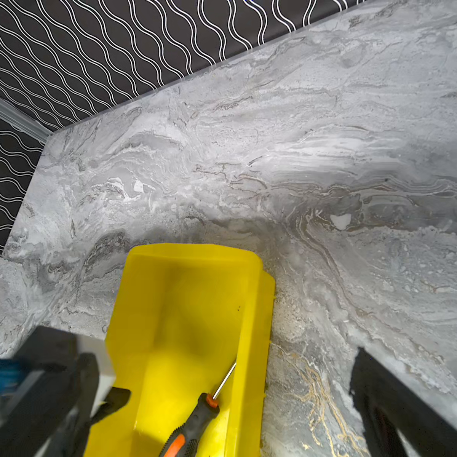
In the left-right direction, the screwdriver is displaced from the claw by 1.1 inches left.
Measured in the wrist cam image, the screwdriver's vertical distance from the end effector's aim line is 7.9 inches down.
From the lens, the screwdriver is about 10.2 inches away.
